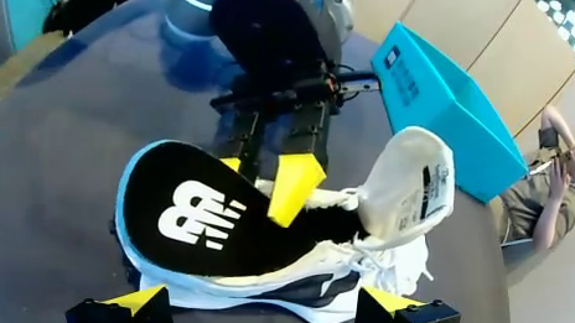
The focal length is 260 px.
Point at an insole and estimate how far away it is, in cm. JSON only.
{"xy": [195, 218], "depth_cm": 11.8}
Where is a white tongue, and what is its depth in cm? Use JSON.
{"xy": [408, 193], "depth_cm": 14.0}
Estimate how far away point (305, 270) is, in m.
0.140
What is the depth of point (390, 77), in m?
0.467
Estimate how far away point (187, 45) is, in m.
0.387
